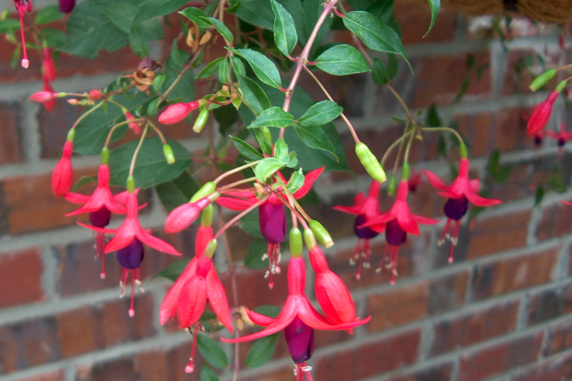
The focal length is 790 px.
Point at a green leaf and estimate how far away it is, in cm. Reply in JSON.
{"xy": [147, 162], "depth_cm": 59.5}
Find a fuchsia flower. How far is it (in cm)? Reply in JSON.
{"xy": [457, 200], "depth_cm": 60.2}
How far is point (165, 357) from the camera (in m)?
0.87
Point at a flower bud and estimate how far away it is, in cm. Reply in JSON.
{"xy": [177, 112], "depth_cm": 50.2}
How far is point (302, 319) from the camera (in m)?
0.46
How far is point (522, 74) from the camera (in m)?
0.94
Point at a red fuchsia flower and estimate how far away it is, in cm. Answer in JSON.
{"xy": [99, 210], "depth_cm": 54.7}
